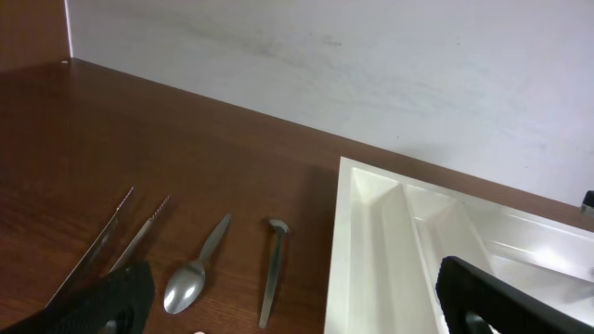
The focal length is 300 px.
In 'from the camera, the spoon near 188,278 is on the ___ of the short metal utensil near 281,228', which option is correct, right or left?

left

If you numbered the short metal utensil near 281,228 and the spoon near 188,278 from right to left, which would get number 1: the spoon near 188,278 or the short metal utensil near 281,228?

the short metal utensil

